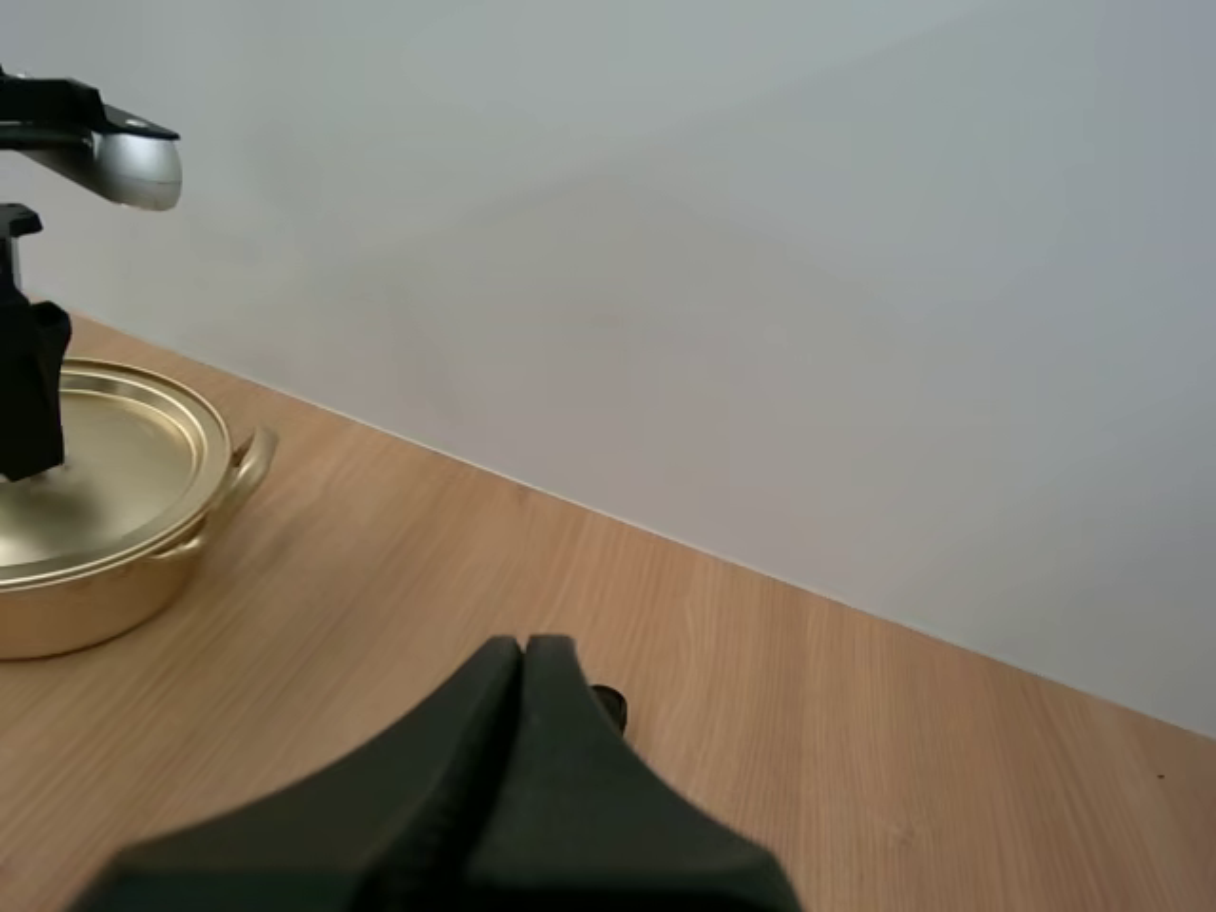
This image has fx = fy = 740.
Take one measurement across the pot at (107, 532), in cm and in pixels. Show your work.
Real size ≈ 15.1 cm
Opposite edges: (37, 656), (182, 387)
Size in pixels = √((182 - 37)² + (656 - 387)²) = 306 px
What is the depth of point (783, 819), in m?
0.376
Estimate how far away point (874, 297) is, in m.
0.405
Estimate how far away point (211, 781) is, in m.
0.317
